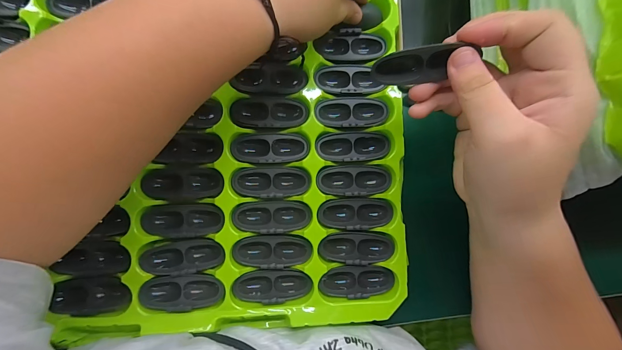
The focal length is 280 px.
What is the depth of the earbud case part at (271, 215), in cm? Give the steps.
Edges: (231, 217), (311, 217)
Physical size ≈ 7.2 cm
Size in pixels = 311 − 231 = 80 px
Depth = focal length × physical size / size in pixels = 280 × 7.2 / 80 = 25.2 cm
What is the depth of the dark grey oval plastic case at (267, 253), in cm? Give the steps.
Edges: (231, 251), (312, 251)
Physical size ≈ 7.3 cm
Size in pixels = 312 − 231 = 81 px
Depth = focal length × physical size / size in pixels = 280 × 7.3 / 81 = 25.2 cm
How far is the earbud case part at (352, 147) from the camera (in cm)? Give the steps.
Edges: (316, 148), (390, 145)
Physical size ≈ 6.8 cm
Size in pixels = √((390 − 316)² + (148 − 145)²) = 74 px
Depth = focal length × physical size / size in pixels = 280 × 6.8 / 74 = 25.7 cm
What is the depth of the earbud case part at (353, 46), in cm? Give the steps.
Edges: (313, 47), (386, 47)
Physical size ≈ 6.8 cm
Size in pixels = 386 − 313 = 73 px
Depth = focal length × physical size / size in pixels = 280 × 6.8 / 73 = 26.1 cm
